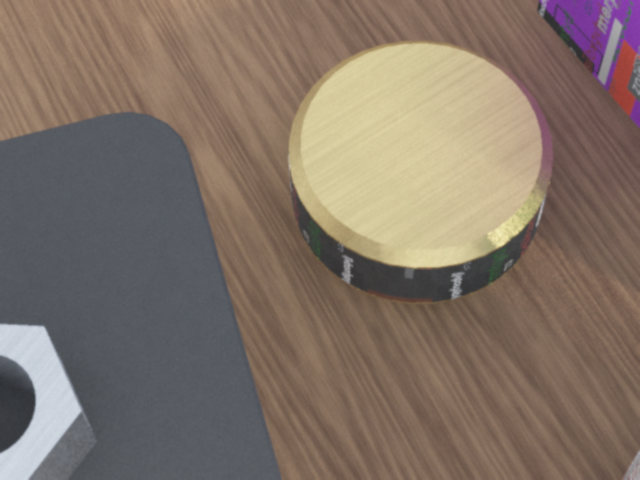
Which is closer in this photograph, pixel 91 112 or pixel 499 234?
pixel 499 234

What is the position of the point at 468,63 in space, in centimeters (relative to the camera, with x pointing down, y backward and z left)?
(-5.8, -44.3, -4.9)

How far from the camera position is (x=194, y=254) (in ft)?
1.080

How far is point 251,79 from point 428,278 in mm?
111

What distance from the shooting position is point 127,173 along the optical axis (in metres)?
0.340

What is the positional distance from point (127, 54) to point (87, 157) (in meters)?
0.155

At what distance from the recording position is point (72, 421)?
0.288 m

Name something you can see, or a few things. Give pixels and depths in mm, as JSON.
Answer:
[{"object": "can", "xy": [419, 171], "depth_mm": 424}]

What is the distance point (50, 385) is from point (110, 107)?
204 mm

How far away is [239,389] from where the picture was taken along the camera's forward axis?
0.313 m

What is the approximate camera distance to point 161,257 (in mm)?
329

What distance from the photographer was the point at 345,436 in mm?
421

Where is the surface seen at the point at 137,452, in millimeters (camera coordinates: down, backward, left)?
(48, -306, 42)

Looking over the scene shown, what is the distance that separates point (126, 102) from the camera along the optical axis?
0.480 m

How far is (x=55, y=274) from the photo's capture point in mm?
327

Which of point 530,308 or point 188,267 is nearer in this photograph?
point 188,267

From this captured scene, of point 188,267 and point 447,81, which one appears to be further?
point 447,81
